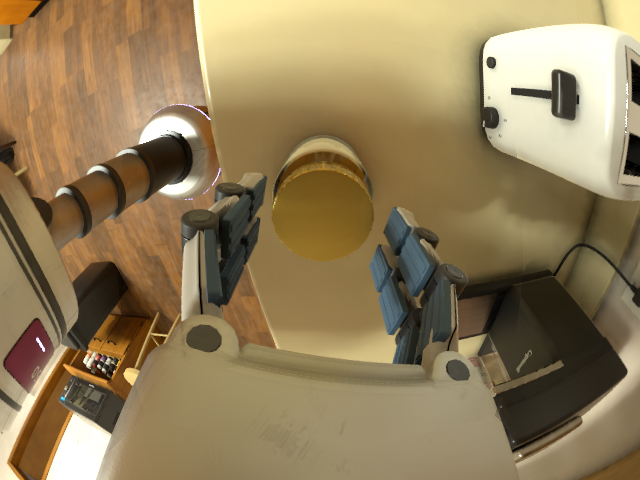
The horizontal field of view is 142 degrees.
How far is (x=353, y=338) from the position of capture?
42.1cm

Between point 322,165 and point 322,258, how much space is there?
6.6 cm

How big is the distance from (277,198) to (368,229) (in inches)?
2.51

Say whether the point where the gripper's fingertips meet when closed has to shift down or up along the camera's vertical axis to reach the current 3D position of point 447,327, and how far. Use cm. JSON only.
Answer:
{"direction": "down", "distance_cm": 2.9}

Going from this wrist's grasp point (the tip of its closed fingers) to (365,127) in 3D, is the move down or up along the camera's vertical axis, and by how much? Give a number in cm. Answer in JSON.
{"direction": "up", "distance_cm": 11.7}

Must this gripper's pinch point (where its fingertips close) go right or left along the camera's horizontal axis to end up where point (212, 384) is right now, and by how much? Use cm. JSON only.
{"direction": "left", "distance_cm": 2.0}

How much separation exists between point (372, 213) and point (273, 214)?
0.213 feet

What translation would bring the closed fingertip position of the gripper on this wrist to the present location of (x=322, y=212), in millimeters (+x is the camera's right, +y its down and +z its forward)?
(0, -16, 18)

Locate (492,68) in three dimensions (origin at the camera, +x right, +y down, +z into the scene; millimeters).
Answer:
(174, -173, 179)

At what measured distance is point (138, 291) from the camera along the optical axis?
5.352ft

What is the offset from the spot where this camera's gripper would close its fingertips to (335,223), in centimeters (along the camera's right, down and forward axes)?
(0.9, -0.9, 2.2)

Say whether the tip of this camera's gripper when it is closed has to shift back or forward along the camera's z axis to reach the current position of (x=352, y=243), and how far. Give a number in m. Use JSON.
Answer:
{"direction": "forward", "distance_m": 0.029}

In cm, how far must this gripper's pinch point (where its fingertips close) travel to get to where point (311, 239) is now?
2.9

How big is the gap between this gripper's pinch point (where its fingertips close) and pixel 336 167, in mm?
48

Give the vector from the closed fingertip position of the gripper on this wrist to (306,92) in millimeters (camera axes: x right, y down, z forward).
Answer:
(-15, -150, 87)

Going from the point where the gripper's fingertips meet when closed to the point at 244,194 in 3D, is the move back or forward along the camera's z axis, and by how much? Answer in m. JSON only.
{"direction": "back", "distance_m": 0.032}

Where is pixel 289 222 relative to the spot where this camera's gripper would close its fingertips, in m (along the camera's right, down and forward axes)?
(-0.022, -0.010, 0.022)

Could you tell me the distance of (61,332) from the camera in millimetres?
238

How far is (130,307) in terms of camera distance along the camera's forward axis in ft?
5.698

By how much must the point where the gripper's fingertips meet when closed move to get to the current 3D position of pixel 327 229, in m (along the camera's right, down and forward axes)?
(0.004, -0.005, 0.024)
